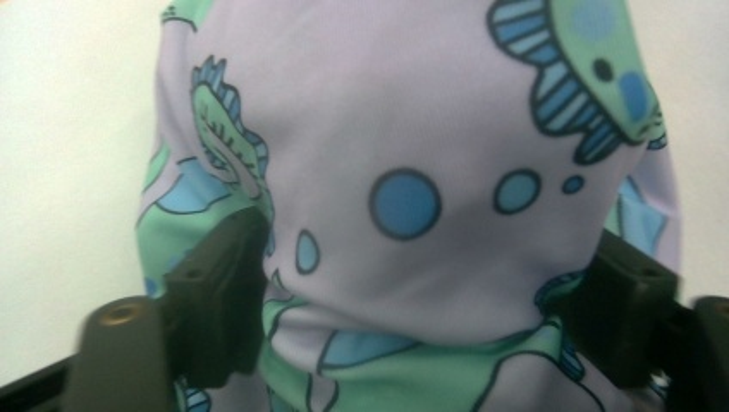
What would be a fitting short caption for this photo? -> Gripper holding patterned fabric
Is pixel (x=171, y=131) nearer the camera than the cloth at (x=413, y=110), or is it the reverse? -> the cloth at (x=413, y=110)
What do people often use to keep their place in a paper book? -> A bookmark
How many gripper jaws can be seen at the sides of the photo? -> There are two gripper jaws, one on each side.
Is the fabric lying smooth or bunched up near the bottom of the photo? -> Bunched up
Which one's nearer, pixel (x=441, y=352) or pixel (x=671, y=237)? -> pixel (x=441, y=352)
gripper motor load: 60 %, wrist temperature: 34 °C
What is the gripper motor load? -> 60 %
